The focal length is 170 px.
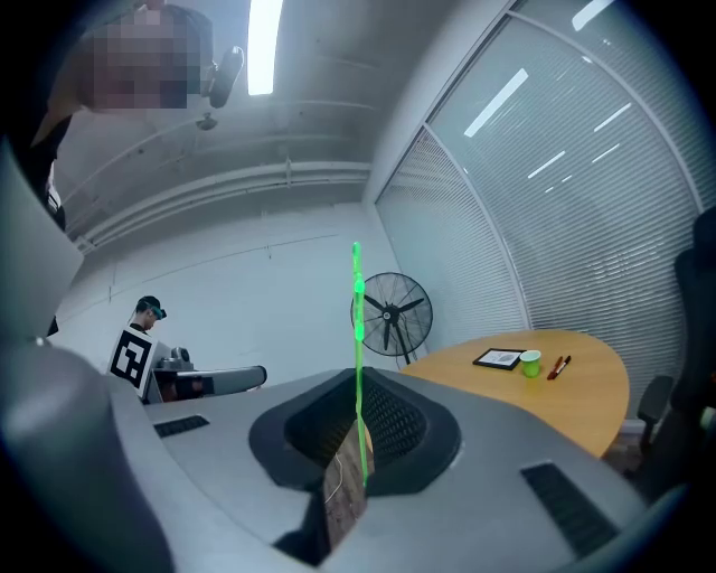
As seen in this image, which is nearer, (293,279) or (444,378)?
(444,378)

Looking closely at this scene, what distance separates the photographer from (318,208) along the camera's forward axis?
209.9 cm

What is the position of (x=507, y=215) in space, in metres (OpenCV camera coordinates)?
(0.857, -0.393, 0.757)

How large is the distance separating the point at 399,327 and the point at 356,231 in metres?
1.295

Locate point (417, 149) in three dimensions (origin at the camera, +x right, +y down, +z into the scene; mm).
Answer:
(505, -1156, 1196)

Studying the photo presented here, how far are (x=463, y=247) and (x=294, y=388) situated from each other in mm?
1333

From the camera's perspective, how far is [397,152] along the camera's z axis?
1401mm

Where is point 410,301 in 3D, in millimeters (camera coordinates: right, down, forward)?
(450, 164, 1462)

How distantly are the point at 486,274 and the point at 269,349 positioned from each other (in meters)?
1.964

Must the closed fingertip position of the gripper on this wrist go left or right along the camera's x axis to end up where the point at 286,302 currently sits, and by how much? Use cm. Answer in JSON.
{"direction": "left", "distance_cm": 74.9}

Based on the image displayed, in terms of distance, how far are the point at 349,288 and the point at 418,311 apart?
0.803m

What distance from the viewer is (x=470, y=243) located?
3.425 feet

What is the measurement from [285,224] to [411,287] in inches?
63.87

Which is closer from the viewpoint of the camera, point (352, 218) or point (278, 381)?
point (278, 381)

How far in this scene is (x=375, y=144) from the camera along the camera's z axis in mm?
1658

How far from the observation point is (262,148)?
1.574 meters

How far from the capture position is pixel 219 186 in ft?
4.347

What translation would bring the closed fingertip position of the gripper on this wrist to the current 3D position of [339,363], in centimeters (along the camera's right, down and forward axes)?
(-19.6, 77.2, 153.9)

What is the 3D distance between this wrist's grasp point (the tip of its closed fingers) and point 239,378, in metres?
0.160

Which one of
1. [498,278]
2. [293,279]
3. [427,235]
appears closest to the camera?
[498,278]

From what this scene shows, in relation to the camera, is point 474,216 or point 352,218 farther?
point 352,218

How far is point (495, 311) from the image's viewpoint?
3.153 ft

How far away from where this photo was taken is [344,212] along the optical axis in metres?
2.171

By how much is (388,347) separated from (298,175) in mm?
2051

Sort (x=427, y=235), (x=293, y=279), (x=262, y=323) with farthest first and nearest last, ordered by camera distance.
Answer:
(x=293, y=279)
(x=262, y=323)
(x=427, y=235)

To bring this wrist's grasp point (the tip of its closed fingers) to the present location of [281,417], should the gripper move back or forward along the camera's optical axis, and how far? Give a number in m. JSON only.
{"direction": "back", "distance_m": 0.057}

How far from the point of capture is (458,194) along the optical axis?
1.020 metres
